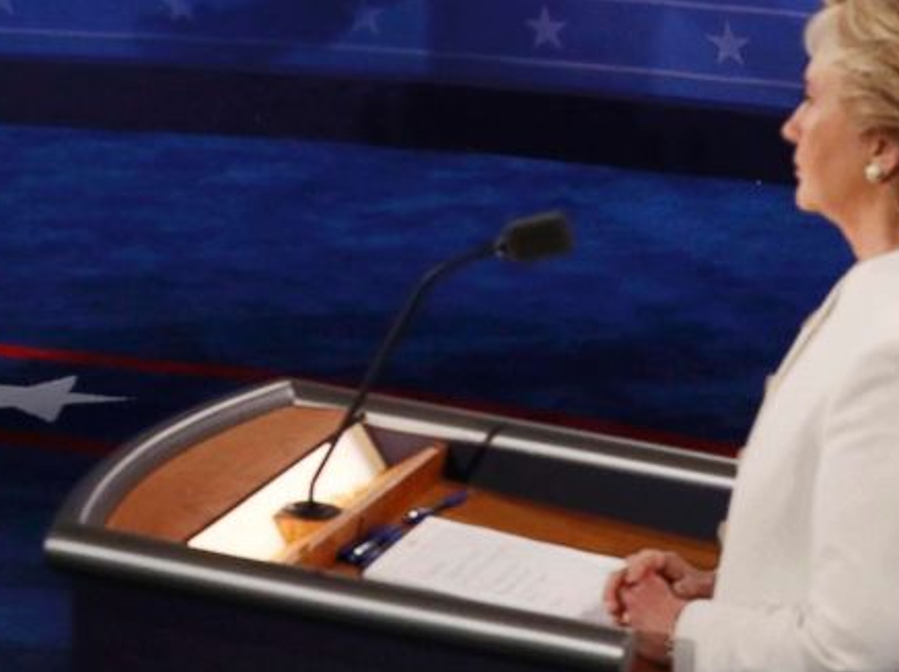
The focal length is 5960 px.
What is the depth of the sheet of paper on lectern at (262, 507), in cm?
552.7
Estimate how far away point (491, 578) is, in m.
5.203
